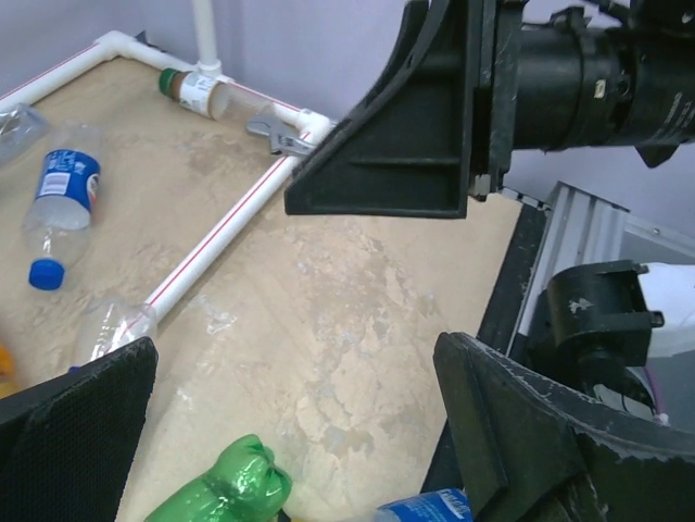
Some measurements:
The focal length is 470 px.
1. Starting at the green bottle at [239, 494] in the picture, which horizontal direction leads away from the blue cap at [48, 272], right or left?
Right.
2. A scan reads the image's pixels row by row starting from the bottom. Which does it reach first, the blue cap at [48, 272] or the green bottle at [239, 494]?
The green bottle.
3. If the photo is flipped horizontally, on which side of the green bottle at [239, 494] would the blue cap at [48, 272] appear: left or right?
Right.
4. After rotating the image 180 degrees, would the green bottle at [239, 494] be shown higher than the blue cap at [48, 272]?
Yes.
